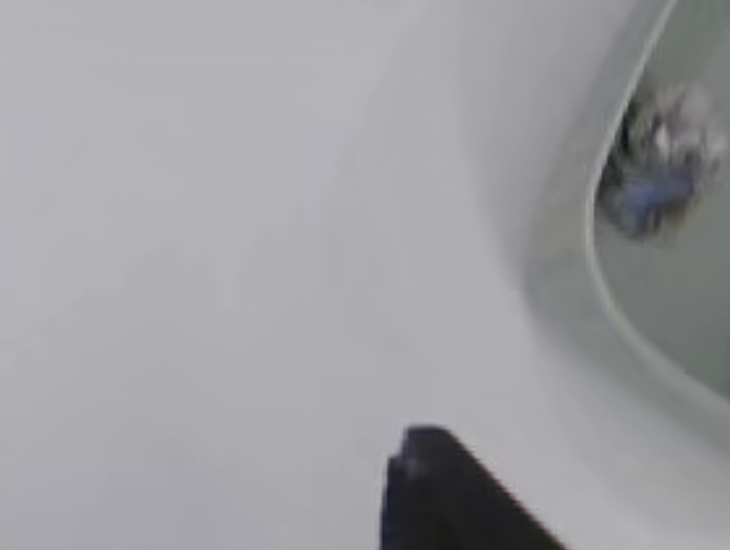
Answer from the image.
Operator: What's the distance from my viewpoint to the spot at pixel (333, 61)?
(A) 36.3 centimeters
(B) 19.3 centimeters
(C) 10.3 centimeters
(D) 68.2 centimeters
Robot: A
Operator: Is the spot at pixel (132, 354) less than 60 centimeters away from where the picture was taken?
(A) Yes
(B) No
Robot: A
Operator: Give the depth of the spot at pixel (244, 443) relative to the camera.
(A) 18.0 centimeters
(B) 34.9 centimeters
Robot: B
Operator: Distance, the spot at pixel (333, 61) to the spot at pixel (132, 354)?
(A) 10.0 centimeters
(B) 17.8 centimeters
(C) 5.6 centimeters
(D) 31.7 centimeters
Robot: A
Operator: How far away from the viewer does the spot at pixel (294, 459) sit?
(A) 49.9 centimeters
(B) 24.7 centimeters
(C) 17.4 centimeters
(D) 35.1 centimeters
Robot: D
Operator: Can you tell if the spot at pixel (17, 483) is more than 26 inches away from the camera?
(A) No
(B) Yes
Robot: A
